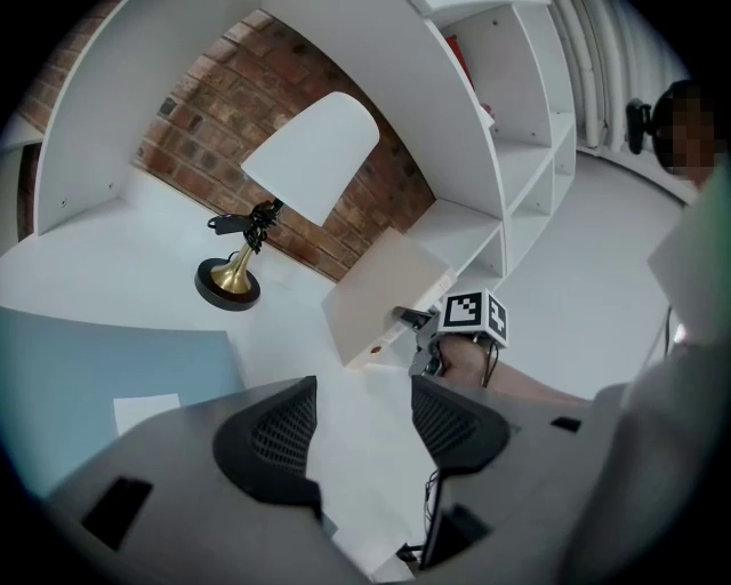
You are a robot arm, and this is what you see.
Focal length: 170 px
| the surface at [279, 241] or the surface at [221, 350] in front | surface at [221, 350] |
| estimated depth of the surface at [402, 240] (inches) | 17.1 |
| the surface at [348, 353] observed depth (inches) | 15.7 |
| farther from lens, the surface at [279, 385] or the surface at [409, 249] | surface at [409, 249] |
